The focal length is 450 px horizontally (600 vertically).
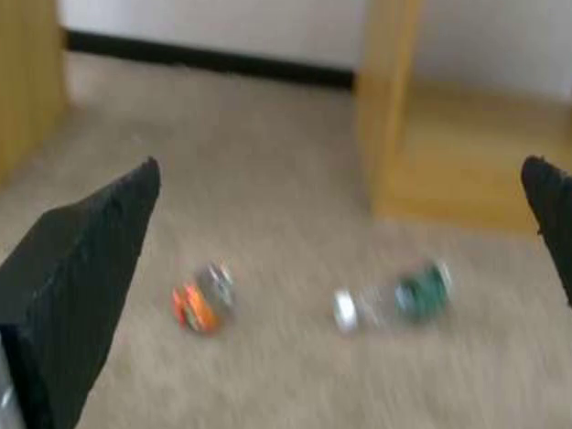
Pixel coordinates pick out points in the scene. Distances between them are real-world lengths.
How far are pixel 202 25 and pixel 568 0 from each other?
0.946m

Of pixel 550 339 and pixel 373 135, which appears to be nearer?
pixel 550 339

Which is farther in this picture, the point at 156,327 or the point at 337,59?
the point at 337,59

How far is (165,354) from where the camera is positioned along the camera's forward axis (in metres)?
0.541

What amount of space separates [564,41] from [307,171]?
783mm

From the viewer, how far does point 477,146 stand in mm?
792

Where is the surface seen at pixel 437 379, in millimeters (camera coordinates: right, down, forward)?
(187, 152, 546)

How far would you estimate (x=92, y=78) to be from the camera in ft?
3.546

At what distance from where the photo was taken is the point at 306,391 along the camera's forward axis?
0.521 meters

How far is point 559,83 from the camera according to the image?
1.152m

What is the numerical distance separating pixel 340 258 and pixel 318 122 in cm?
39.8

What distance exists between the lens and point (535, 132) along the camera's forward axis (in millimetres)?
875

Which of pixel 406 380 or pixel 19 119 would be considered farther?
pixel 19 119

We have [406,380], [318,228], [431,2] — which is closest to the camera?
[406,380]

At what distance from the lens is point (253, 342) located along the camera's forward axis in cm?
56.4

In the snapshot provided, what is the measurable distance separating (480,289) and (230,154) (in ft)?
1.619

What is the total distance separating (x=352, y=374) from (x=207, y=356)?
175mm

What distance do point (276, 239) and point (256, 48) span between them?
590 millimetres

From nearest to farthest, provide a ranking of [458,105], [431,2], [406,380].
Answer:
[406,380]
[458,105]
[431,2]

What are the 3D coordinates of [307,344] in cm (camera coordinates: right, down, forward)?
(2.8, 12.3, 56.8)

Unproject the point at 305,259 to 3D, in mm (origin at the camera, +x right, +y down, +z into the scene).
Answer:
(29, 51, 681)

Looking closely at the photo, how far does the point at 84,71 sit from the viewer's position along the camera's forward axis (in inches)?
43.42

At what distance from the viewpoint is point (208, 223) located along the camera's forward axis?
0.723 meters
